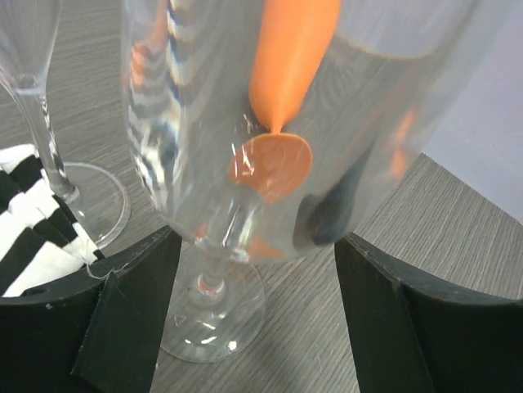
[request] Suppose you trimmed away the left half of the picture. Would most of the stem at (31, 102) remain?
A) no
B) yes
[reply] A)
[request] If x were measured leftward from the right edge, which of the stem at (31, 102) and the image centre would have the higher x, the centre or the object?
A) the centre
B) the object
[reply] B)
